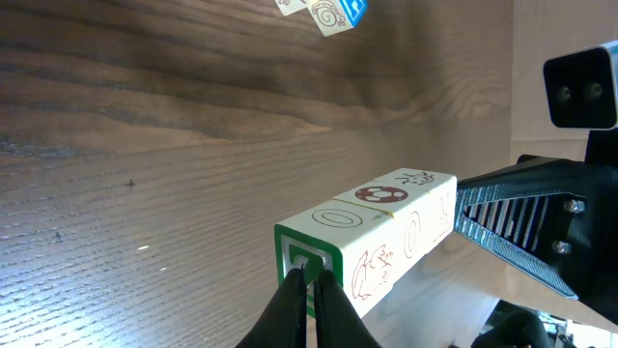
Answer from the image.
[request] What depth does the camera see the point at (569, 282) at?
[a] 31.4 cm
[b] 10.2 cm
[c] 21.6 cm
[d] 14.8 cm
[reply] d
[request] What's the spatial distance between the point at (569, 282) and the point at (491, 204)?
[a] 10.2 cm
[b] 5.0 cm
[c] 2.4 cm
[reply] b
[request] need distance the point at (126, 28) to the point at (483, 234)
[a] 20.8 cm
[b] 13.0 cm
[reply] a
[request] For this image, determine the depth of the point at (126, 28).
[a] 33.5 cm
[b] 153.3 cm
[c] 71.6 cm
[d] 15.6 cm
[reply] d
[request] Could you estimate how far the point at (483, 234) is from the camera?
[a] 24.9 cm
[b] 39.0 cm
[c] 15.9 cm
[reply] c
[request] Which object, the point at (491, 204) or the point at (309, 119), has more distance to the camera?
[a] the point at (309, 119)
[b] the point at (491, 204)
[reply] a
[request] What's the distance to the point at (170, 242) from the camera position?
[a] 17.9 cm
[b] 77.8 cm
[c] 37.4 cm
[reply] a
